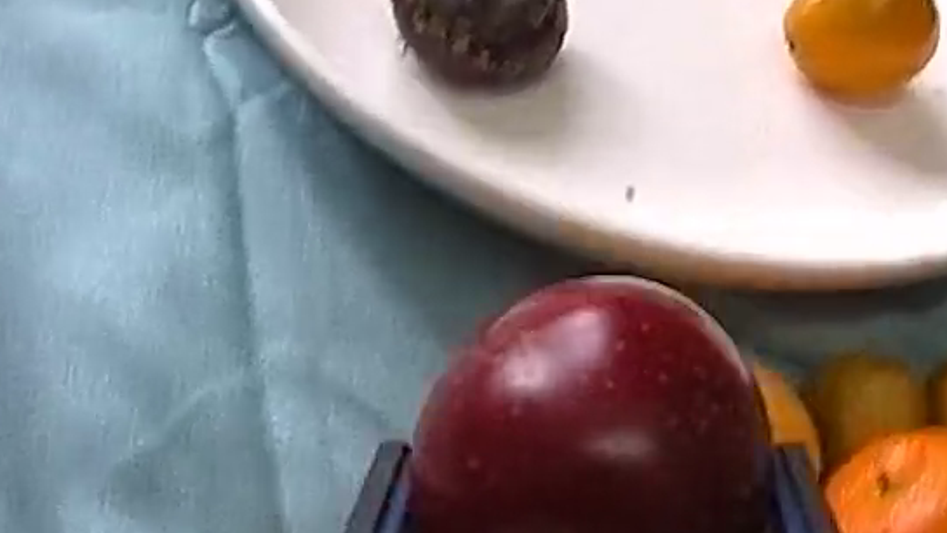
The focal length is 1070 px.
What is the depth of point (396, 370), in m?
0.205
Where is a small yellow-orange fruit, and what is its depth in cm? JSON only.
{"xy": [860, 23], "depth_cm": 26.5}
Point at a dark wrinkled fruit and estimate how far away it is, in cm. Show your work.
Location: (481, 2)
Opposite edges: (392, 6), (566, 6)
Apparent size = 566 - 392 = 174 px
Real size ≈ 4.1 cm
Distance = focal length × real size / apparent size = 1070 × 4.1 / 174 = 25.2 cm
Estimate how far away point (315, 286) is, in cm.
21.3
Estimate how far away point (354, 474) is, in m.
0.189
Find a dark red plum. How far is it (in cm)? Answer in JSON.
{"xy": [587, 450], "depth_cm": 9.9}
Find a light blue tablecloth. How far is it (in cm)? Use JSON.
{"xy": [30, 169], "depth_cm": 20.8}
